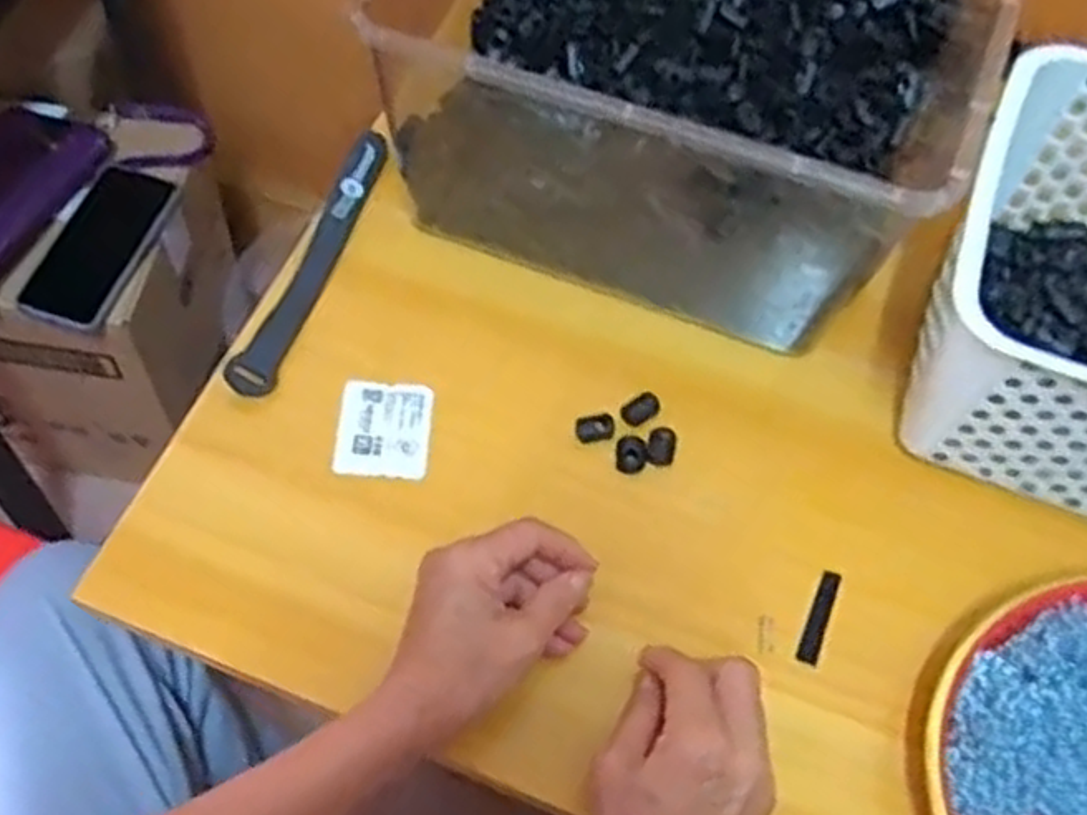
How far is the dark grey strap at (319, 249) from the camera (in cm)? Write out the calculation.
Edges: (386, 140), (236, 394)
True size ≈ 17.2 cm
Size in pixels = √((386 - 236)² + (394 - 140)²) = 295 px
Focal length ≈ 1040 px
Distance = focal length · true size / size in pixels = 1040 · 17.2 / 295 = 60.6 cm
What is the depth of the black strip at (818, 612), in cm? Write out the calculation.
Edges: (832, 571), (804, 664)
True size ≈ 4.8 cm
Size in pixels = √((832 - 804)² + (664 - 571)²) = 97 px
Distance = focal length · true size / size in pixels = 1040 · 4.8 / 97 = 51.5 cm
